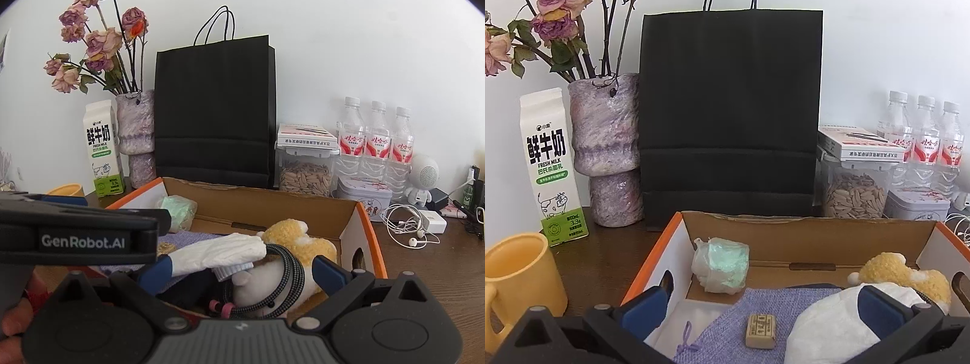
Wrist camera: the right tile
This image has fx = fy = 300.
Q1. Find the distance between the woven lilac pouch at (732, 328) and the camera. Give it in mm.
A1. about 219 millimeters

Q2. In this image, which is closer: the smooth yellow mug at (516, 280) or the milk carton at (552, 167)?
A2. the smooth yellow mug

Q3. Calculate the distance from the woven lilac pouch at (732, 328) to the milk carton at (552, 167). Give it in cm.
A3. about 34.8 centimeters

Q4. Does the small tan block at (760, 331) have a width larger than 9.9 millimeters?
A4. yes

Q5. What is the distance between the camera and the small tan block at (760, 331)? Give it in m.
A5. about 0.217 meters

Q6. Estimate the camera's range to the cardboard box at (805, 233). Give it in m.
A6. about 0.351 meters

